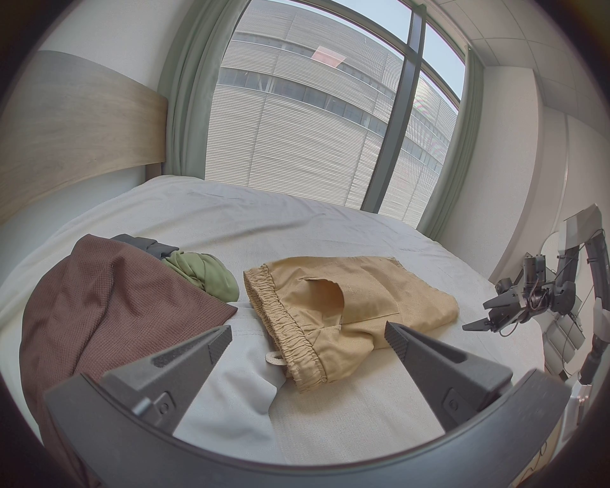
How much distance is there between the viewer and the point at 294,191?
3.889 ft

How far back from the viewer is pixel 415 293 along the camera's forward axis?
0.971 feet

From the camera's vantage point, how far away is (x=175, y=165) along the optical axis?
76.9 cm

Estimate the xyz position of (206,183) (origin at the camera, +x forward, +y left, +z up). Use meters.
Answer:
(0.799, 0.546, 0.343)

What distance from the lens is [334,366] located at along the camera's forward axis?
5.16 inches

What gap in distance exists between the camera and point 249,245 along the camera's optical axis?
14.36 inches

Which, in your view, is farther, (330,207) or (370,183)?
(370,183)

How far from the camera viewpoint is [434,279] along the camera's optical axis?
467 millimetres

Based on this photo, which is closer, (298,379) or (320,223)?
(298,379)

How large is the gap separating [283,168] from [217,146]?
469 mm

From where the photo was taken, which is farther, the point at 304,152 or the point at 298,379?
the point at 304,152

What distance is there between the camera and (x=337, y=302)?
19.4 centimetres

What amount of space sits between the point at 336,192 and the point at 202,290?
1.267 metres

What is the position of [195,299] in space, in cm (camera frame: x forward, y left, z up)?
(16.3, 12.7, -6.3)

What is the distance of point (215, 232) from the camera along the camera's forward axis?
36.6 cm

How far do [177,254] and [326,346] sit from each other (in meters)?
0.217

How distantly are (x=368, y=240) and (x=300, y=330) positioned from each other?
54.2 centimetres

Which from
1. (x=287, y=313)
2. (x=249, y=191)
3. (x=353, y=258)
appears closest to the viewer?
(x=287, y=313)

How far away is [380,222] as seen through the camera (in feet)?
3.366

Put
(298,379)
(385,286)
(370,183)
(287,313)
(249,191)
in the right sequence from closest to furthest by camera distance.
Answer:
(298,379)
(287,313)
(385,286)
(249,191)
(370,183)

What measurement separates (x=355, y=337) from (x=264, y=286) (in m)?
0.122

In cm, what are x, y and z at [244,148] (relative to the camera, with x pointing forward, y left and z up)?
(95.0, 40.0, 63.5)

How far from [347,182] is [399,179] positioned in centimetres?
53.5
